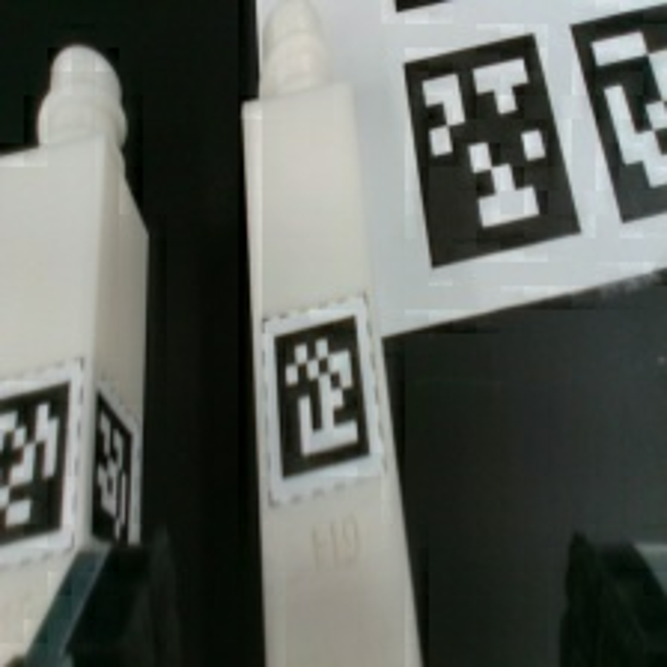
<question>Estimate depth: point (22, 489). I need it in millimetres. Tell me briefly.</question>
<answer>Point (22, 489) sits about 105 mm away.</answer>
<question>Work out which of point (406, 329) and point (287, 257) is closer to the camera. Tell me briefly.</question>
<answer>Going with point (287, 257).</answer>
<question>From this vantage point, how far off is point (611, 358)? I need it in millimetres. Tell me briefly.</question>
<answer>The depth is 138 mm.</answer>
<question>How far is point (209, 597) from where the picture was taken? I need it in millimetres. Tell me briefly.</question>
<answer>Somewhere near 126 mm.</answer>
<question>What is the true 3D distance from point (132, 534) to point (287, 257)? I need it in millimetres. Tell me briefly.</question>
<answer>About 59 mm.</answer>
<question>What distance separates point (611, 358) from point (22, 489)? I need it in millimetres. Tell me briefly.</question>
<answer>Around 155 mm.</answer>
